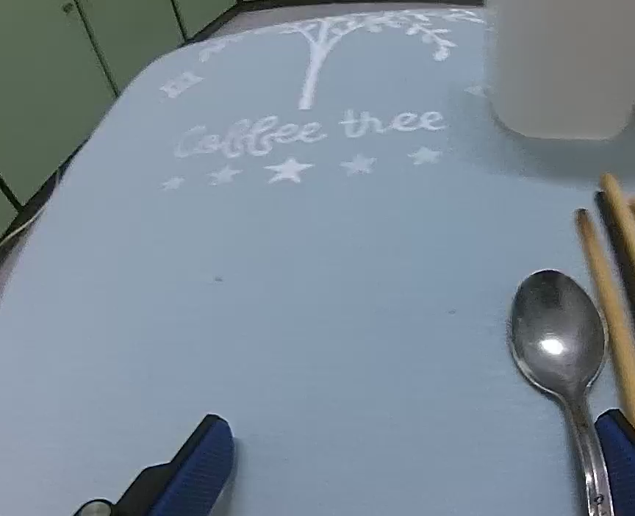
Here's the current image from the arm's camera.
Operator: i need the depth for the light blue mat at column 265, row 302
Robot: 14.7 cm
Operator: Where along the depth axis is the metal spoon at column 559, row 339, counting from the camera?
Robot: 10.9 cm
Operator: Along the viewing direction, how far away is the white two-compartment holder at column 618, row 8?
Robot: 11.5 cm
Operator: What distance separates the point at column 351, row 426 from the camera?
Robot: 11.5 cm
Operator: If I'm looking through this camera, how far away is the point at column 115, row 439?
Robot: 12.8 cm
Operator: Looking at this photo, is the point at column 511, row 330 farther from the camera than the point at column 489, row 511? Answer yes or no.
Robot: yes
